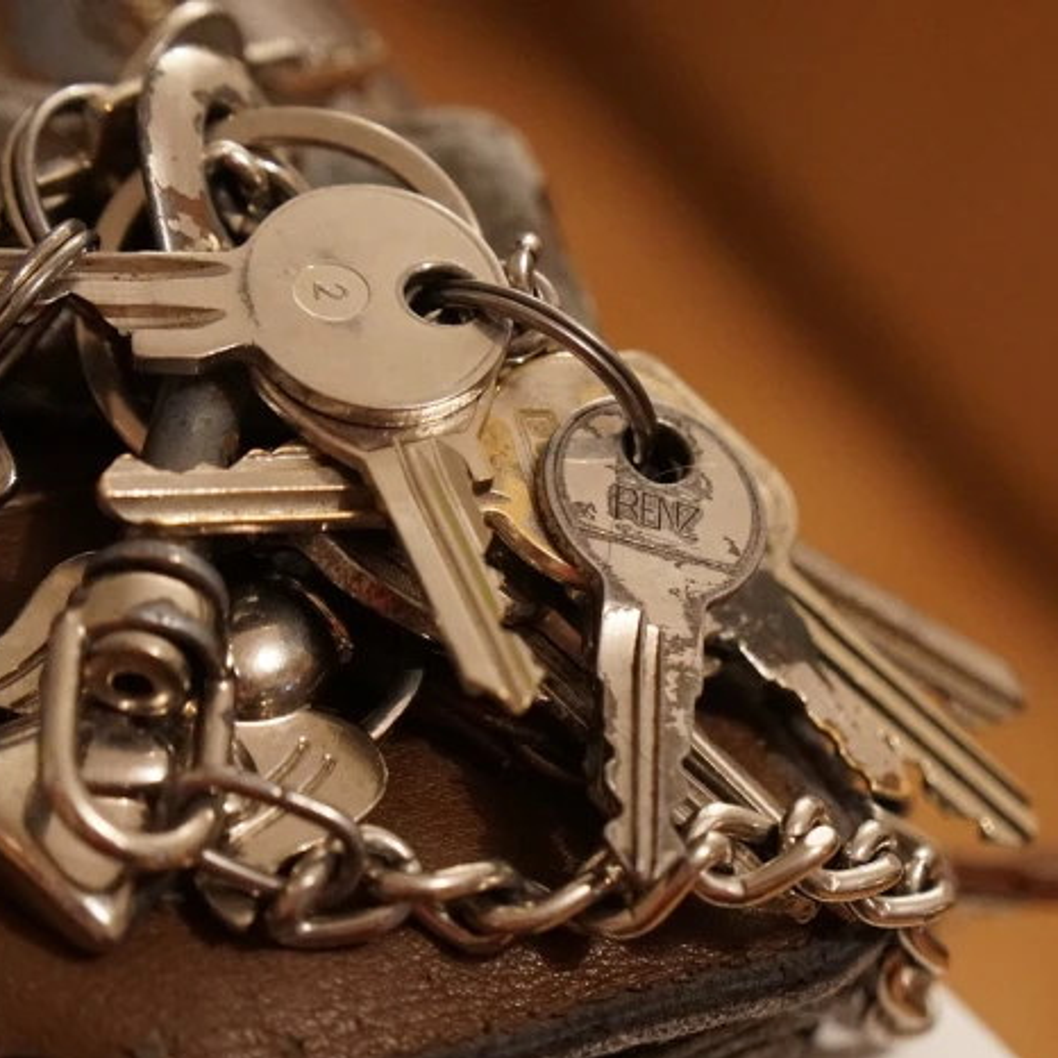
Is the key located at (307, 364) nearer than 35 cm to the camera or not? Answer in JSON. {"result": true}
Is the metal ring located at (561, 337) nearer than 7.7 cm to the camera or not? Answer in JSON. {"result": false}
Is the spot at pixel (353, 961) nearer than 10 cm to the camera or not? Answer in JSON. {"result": false}
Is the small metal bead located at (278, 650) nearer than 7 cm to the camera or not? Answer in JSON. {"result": false}
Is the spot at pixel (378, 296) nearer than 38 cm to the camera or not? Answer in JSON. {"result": true}
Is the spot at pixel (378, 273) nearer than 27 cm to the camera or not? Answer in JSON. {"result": true}
